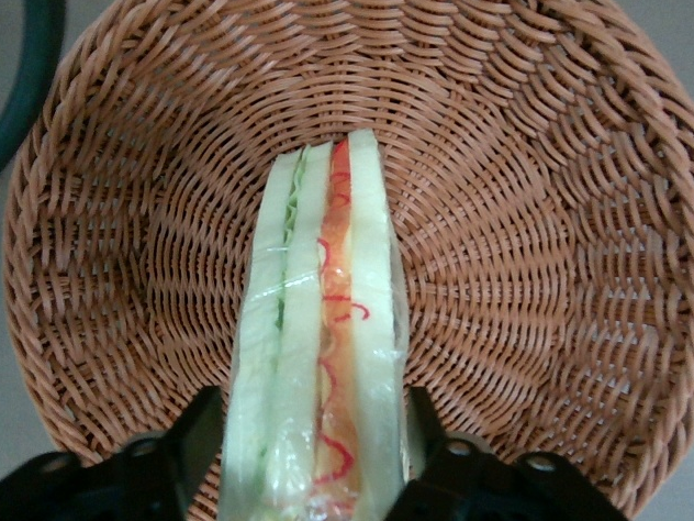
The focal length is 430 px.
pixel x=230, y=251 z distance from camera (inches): 8.4
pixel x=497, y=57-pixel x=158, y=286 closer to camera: pixel x=497, y=57
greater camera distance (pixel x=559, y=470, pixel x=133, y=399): pixel x=133, y=399
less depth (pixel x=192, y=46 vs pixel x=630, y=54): pixel x=630, y=54
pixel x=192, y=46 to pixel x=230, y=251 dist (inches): 3.6
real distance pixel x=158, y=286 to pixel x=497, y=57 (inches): 7.6
